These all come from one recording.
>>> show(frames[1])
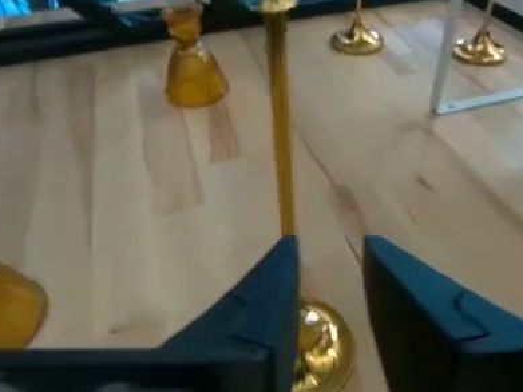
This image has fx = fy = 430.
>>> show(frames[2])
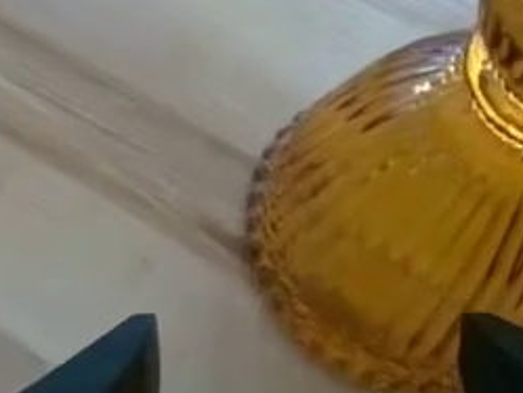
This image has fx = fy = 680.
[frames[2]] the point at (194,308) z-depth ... 13.3 cm
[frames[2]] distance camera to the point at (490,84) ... 9.8 cm
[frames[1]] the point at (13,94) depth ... 50.9 cm
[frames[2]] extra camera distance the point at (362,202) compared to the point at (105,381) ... 3.7 cm
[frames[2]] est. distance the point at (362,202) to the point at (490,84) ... 2.9 cm
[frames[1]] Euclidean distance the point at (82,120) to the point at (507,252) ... 40.8 cm
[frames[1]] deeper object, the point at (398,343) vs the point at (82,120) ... the point at (82,120)
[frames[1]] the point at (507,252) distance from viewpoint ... 28.7 cm
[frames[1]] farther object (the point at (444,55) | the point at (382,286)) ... the point at (444,55)
